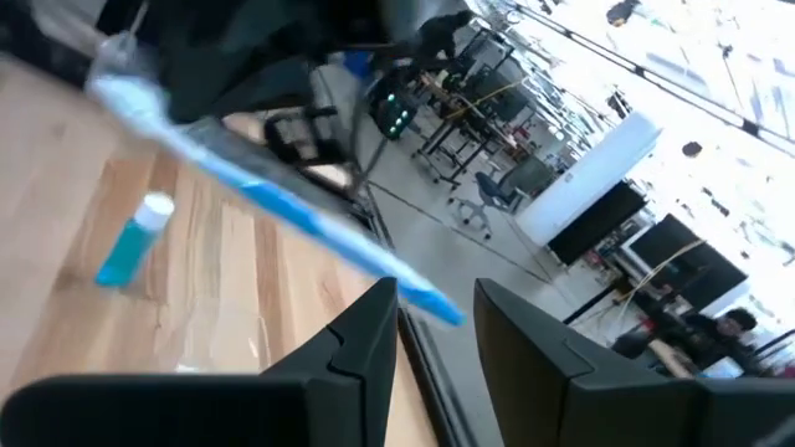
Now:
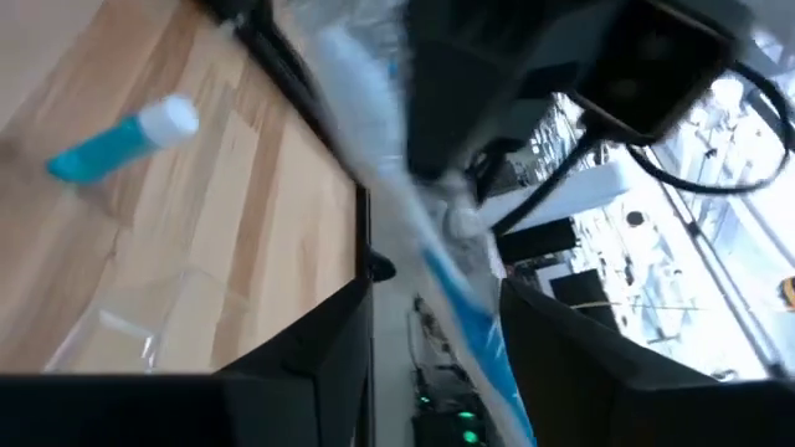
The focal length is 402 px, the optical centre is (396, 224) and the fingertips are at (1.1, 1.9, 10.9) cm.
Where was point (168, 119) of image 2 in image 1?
[151, 209]
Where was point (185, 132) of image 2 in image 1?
[166, 214]
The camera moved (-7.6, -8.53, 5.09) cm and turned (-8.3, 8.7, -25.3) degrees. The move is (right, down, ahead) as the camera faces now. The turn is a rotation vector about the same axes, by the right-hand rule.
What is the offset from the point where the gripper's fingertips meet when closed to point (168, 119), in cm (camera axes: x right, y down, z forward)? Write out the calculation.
In image 1: (151, 209)
Lens distortion: small
With the camera's turn undone = (151, 209) rotated by (8.3, -8.7, 25.3) degrees = (98, 12)
Shift in y = 12 - 119 = -107 px
Pixels from centre = 12 - 224 = -212 px
Depth = (focal length * move down - pixels from centre * move ahead) / shift = (402 * (-8.53) - (-212) * 5.09) / (-107) = (-3429.06 - (-1079.08)) / (-107) = -2349.98 / (-107) = 22.0 cm
Right of the camera = (x - centre x) * depth / focal length = (168 - 396) * 22.0 / 402 = -12.5 cm
Down from the camera = (y - centre y) * depth / focal length = (119 - 224) * 22.0 / 402 = -5.7 cm
From the fingertips = (right, down, depth) - fingertips = (-12.5, -5.7, 22.0) - (1.1, 1.9, 10.9) = (-13.6, -7.6, 11.1) cm
Is that point where the fingertips would close? no
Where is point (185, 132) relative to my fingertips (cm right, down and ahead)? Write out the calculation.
In image 1: (166, 214)
Lens distortion: small
With the camera's turn undone = (166, 214) rotated by (8.3, -8.7, 25.3) degrees = (113, 26)
Shift in y = 26 - 132 = -106 px
Pixels from centre = 26 - 224 = -198 px
Depth = (focal length * move down - pixels from centre * move ahead) / shift = (402 * (-8.53) - (-198) * 5.09) / (-106) = (-3429.06 - (-1007.82)) / (-106) = -2421.24 / (-106) = 22.8 cm
Right of the camera ≈ -12.1 cm
Down from the camera ≈ -5.3 cm
From the fingertips = (right, down, depth) - fingertips = (-12.1, -5.3, 22.8) - (1.1, 1.9, 10.9) = (-13.2, -7.2, 11.9) cm
Is that point where the fingertips would close? no
